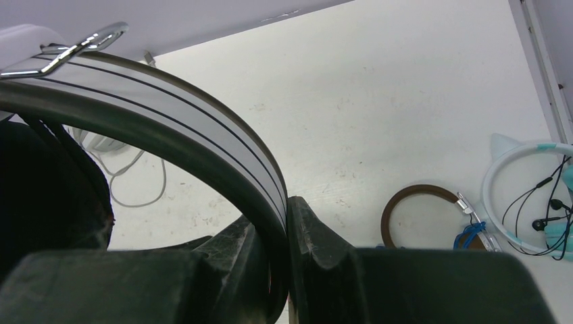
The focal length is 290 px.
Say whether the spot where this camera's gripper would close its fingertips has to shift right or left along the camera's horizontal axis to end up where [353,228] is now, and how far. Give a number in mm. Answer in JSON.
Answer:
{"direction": "right", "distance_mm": 130}

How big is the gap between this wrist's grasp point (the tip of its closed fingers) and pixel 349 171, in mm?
436

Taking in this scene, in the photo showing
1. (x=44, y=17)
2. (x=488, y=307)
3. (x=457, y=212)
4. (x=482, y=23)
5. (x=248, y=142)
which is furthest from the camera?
(x=44, y=17)

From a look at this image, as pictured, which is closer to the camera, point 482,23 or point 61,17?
point 482,23

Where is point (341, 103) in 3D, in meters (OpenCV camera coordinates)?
(0.117, -0.118, 0.599)

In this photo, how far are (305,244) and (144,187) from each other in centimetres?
70.8

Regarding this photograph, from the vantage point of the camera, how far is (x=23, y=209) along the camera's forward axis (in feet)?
0.38

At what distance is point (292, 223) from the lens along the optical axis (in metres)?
0.10

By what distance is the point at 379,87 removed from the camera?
0.58 meters

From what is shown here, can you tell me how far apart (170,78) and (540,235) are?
0.59m

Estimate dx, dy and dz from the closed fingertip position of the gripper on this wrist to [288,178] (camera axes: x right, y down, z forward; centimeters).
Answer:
(1.1, 1.6, 45.0)

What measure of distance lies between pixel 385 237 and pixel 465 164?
0.19 metres

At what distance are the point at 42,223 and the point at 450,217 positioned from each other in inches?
21.45

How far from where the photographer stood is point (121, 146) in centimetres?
73.5

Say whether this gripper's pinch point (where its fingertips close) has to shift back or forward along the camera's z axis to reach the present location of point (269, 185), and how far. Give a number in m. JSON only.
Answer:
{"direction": "back", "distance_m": 0.047}

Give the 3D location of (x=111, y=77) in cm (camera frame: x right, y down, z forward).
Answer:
(-4.8, -2.3, 8.0)

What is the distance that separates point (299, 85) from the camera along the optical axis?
2.084 ft

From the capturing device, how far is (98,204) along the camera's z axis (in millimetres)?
148

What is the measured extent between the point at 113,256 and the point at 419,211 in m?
0.55

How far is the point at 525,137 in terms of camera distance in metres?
0.49

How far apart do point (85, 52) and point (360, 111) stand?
0.55 m

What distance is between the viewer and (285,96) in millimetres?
639

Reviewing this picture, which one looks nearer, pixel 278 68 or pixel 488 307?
pixel 488 307

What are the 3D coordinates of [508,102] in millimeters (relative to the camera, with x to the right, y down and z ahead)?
(394, -104, 509)

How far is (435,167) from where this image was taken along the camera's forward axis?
0.52 meters

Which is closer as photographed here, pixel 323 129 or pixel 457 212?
pixel 457 212

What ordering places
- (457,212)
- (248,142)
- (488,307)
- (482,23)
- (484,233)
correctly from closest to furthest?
(488,307) → (248,142) → (484,233) → (457,212) → (482,23)
